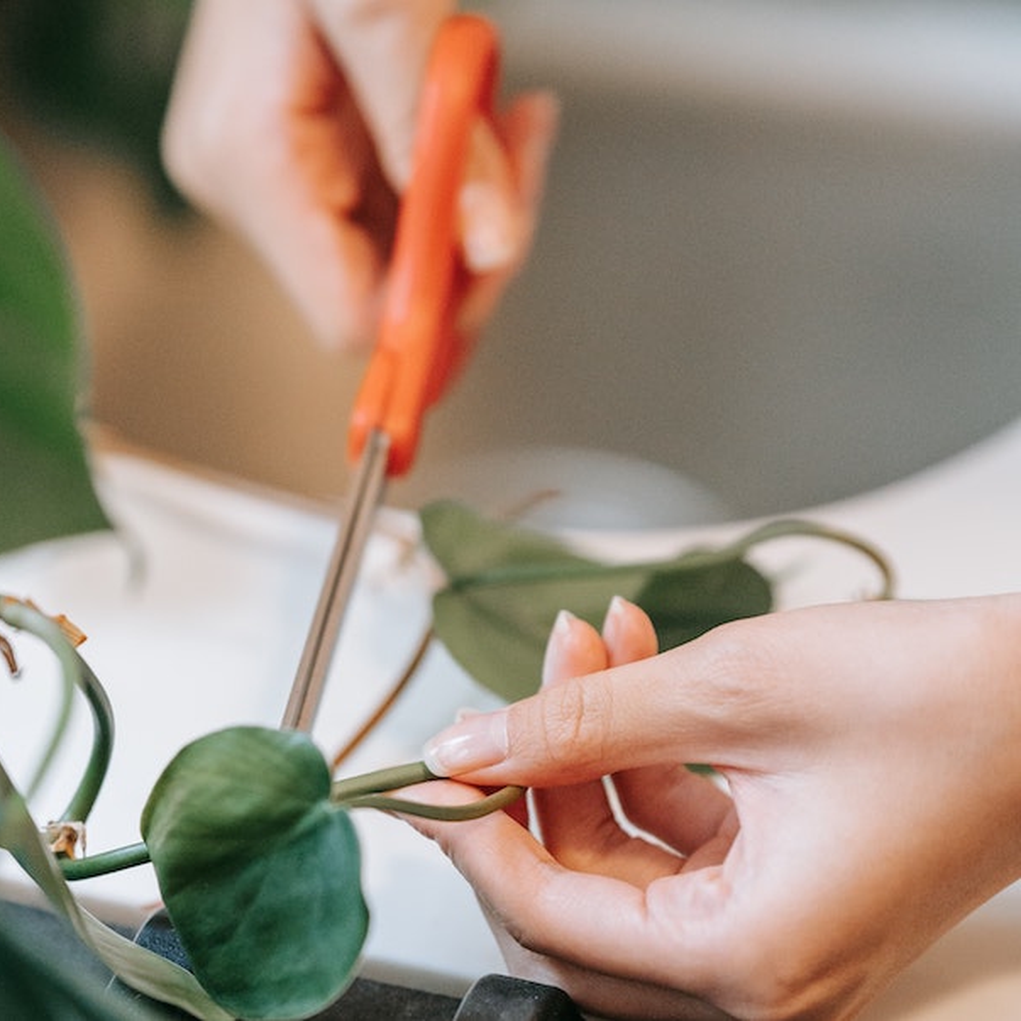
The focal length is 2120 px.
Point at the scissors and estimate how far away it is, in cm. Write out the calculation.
Pixel: (405, 325)
Edges: (309, 727), (481, 21)
Span in pixels = sqrt((481 - 309)^2 + (727 - 21)^2) = 727 px
Real span ≈ 16.1 cm
Depth = focal length * real span / span in pixels = 2120 * 16.1 / 727 = 46.9 cm
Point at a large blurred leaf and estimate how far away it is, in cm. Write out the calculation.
Pixel: (559, 579)
Edges: (437, 593), (769, 593)
Span in pixels = 769 - 437 = 332 px
Real span ≈ 6.3 cm
Depth = focal length * real span / span in pixels = 2120 * 6.3 / 332 = 40.2 cm
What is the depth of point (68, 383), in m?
0.239
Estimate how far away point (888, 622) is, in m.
0.337
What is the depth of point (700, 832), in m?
0.379
